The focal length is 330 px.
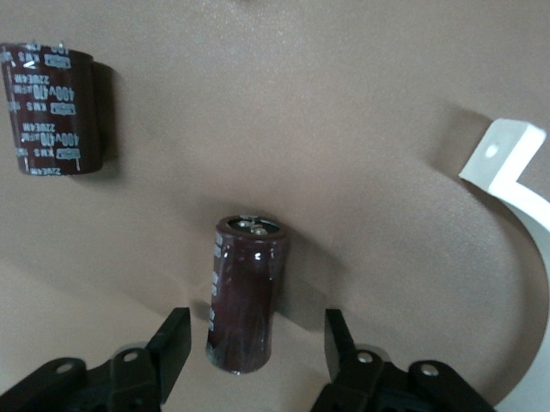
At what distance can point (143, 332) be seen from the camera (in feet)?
0.569

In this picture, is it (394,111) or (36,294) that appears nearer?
(394,111)

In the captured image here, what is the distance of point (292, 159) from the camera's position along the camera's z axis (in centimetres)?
14.3

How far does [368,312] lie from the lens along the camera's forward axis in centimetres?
15.9

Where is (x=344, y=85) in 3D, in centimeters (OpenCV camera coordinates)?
(2.7, -5.0, 13.3)

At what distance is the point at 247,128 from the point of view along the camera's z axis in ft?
0.463

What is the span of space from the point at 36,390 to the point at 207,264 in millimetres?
78

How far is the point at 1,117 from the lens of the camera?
0.150m

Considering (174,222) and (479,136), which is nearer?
(479,136)

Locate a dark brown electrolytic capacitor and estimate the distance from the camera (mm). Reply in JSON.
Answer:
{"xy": [248, 292], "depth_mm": 127}

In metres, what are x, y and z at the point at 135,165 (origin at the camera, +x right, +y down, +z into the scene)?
(-0.064, -0.020, 0.150)

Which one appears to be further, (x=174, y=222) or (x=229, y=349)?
(x=174, y=222)

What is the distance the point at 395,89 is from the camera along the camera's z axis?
0.132 m

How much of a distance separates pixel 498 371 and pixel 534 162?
4.00 inches

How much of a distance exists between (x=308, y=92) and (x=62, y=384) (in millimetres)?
131

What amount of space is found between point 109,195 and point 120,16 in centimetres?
7.6

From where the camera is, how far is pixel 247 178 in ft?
0.482

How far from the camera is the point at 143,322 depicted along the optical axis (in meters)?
0.172
